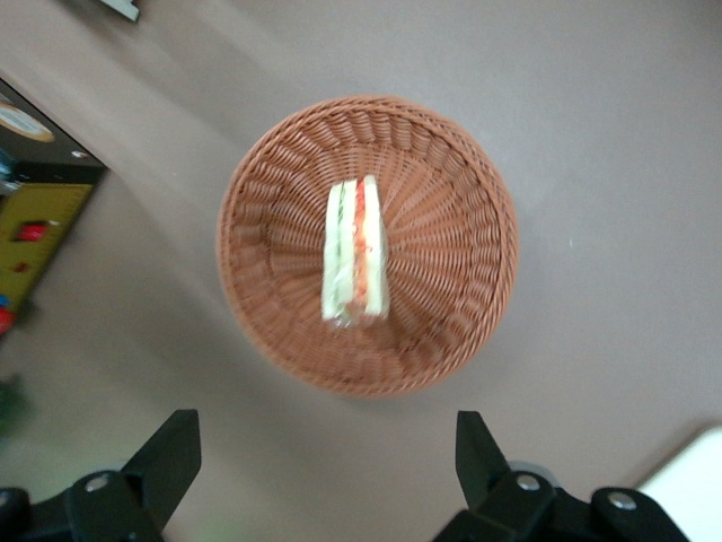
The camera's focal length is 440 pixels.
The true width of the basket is 29.0 cm.
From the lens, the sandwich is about 38.2 cm away.
